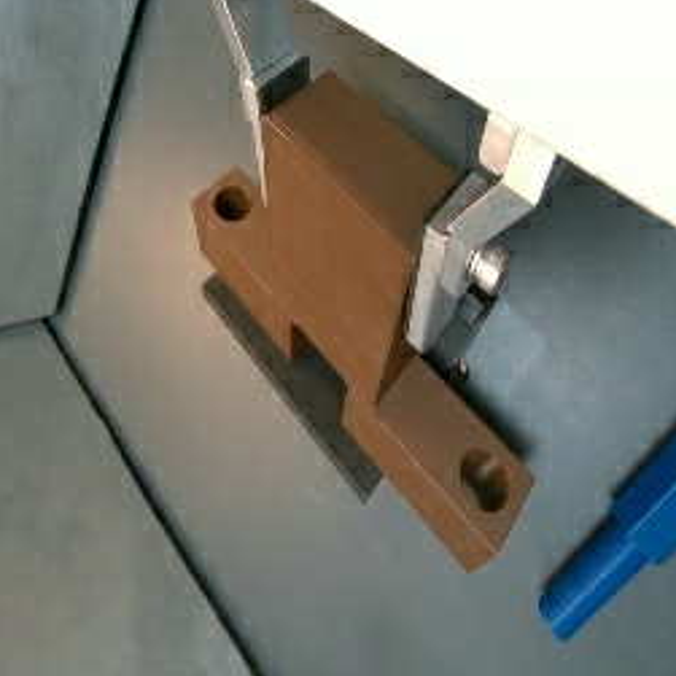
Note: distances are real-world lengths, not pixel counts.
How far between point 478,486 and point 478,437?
20 millimetres

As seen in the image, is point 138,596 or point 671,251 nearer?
point 671,251

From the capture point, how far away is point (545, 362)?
0.18 metres

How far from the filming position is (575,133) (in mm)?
68

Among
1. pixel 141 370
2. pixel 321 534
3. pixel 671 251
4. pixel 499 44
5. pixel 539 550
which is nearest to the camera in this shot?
pixel 499 44

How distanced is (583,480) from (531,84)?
155 millimetres

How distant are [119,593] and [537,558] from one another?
10.31 inches

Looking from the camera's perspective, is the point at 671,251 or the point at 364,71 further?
the point at 364,71

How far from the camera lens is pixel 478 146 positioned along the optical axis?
19.0 centimetres

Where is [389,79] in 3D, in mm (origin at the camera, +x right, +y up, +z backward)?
(25, 96, -206)

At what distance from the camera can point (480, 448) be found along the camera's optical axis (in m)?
0.17

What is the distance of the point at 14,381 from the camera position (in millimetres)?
332

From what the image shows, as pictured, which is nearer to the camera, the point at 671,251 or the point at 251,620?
the point at 671,251

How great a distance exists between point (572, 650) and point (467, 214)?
17.1 cm

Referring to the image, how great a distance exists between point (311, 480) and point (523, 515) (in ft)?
0.37

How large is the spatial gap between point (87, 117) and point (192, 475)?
20.3cm

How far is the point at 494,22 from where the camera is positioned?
6.9cm

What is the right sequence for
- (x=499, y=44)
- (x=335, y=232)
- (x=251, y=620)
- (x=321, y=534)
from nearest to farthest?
(x=499, y=44)
(x=335, y=232)
(x=321, y=534)
(x=251, y=620)

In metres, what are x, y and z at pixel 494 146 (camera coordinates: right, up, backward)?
(0.038, 0.035, -0.103)

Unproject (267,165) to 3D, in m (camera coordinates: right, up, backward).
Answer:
(-0.024, 0.044, -0.141)

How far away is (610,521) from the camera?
0.585 ft

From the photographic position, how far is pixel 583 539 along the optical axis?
18.4 cm

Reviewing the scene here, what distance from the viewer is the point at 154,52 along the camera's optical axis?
0.903 ft
